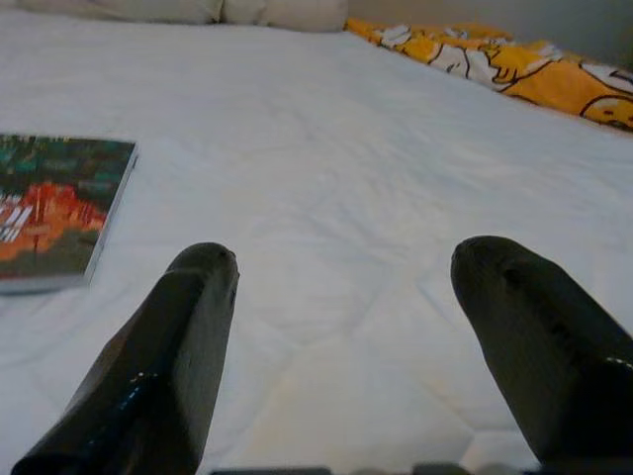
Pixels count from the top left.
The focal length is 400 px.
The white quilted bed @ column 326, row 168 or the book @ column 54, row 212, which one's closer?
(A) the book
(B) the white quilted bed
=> (A)
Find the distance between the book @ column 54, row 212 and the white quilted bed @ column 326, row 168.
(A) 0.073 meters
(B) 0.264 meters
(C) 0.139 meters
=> (B)
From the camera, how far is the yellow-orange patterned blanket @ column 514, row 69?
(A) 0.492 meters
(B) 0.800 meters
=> (B)
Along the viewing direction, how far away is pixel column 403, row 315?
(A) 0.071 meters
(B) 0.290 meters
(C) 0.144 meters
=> (B)
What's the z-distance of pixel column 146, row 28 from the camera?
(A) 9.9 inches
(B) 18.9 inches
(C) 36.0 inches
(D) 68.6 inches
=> (C)
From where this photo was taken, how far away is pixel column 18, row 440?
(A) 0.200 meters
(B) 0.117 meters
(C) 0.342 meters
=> (A)
